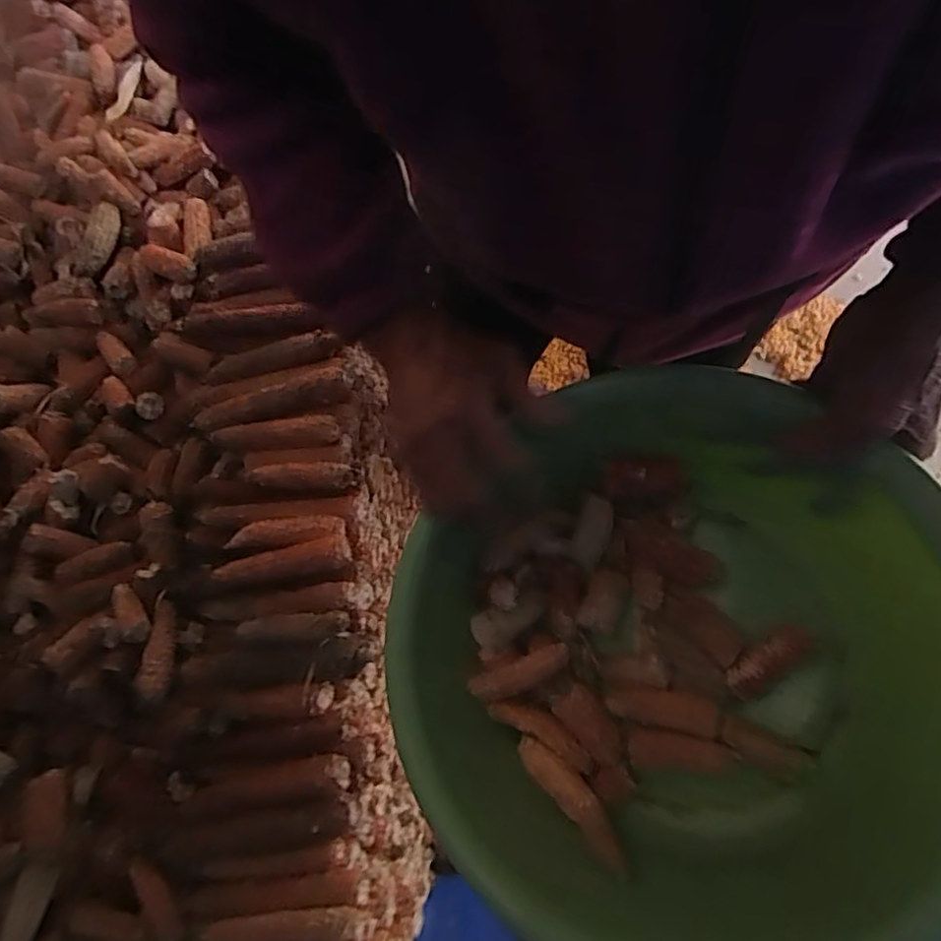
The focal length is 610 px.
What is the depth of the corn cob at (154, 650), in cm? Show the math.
Opposite edges: (173, 603), (144, 703)
True size: about 9.4 cm
Size in the image = sqrt((173 - 144)^2 + (703 - 603)^2) = 104 px
Distance from the camera = focal length * true size / size in the image = 610 * 9.4 / 104 = 55.1 cm
